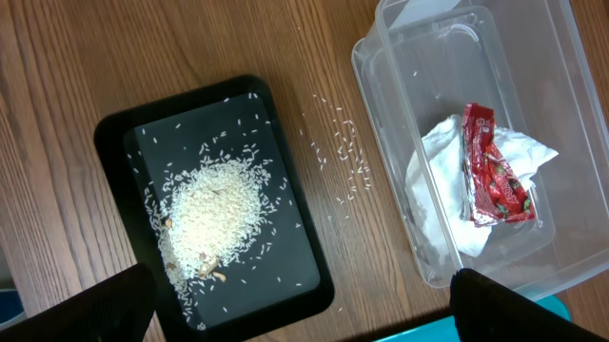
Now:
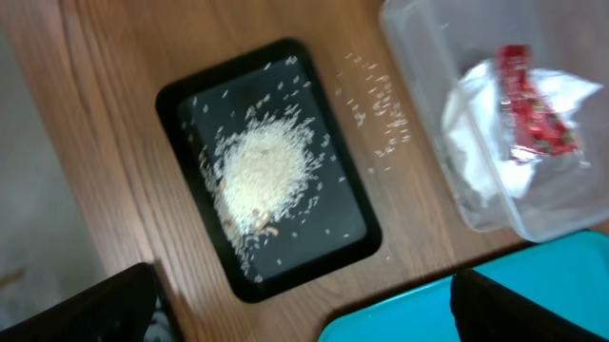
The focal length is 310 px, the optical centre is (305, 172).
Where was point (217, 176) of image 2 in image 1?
[163, 214]
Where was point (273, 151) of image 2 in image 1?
[226, 191]
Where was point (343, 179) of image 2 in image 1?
[300, 225]
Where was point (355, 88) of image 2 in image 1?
[320, 130]
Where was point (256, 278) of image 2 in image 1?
[198, 326]
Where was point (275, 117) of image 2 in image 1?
[231, 155]
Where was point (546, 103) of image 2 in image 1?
[506, 167]
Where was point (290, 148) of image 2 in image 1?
[245, 189]
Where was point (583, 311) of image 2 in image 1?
out of view
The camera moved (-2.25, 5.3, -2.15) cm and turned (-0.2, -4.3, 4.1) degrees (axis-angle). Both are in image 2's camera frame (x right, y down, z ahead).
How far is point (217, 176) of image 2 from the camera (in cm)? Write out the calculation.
In image 1: (163, 214)
Lens distortion: small
With the camera's turn undone = (163, 214) rotated by (0.2, 4.3, -4.1) degrees = (193, 221)
Parallax in y = 221 - 176 = 45 px
Pixels from centre = 221 - 172 = 49 px
Depth = (focal length * move down - pixels from centre * move ahead) / parallax = (310 * 5.3 - 49 * (-2.15)) / 45 = (1643 - (-105.35)) / 45 = 1748.35 / 45 = 38.9 cm
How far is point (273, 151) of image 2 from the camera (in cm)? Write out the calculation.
In image 1: (226, 191)
Lens distortion: small
With the camera's turn undone = (226, 191) rotated by (0.2, 4.3, -4.1) degrees = (252, 194)
Parallax in y = 194 - 151 = 43 px
Pixels from centre = 194 - 172 = 22 px
Depth = (focal length * move down - pixels from centre * move ahead) / parallax = (310 * 5.3 - 22 * (-2.15)) / 43 = (1643 - (-47.3)) / 43 = 1690.3 / 43 = 39.3 cm
